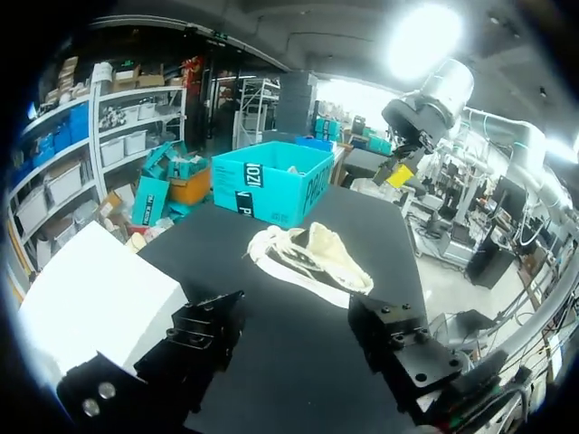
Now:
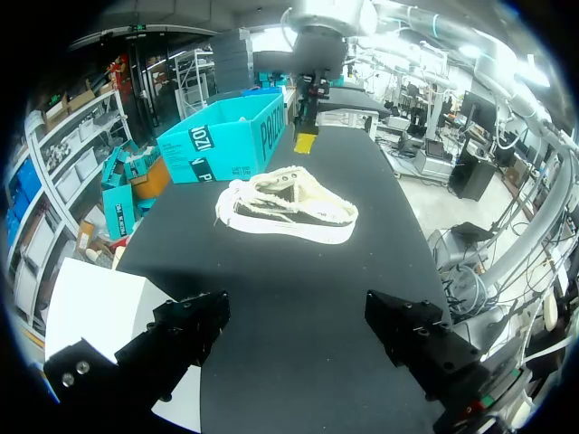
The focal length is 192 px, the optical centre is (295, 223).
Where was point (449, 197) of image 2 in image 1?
[463, 283]
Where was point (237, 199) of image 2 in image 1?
[272, 244]
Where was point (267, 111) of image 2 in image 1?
[317, 169]
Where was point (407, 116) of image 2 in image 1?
[442, 195]
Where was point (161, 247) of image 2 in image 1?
[187, 257]
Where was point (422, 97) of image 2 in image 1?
[460, 178]
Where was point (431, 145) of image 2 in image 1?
[458, 228]
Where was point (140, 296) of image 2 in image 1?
[170, 296]
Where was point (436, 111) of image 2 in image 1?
[469, 195]
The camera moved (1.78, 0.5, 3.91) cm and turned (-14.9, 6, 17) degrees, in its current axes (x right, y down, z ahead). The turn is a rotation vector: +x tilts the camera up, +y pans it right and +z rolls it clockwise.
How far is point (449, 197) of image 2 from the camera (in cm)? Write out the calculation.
Match in image 1: (463, 283)
Lens distortion: too large to triangulate
Depth by eye ~ 154.0 cm
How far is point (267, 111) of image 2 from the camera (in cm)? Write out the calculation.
Match in image 1: (317, 169)
Lens distortion: too large to triangulate
Depth by eye ~ 44.6 cm
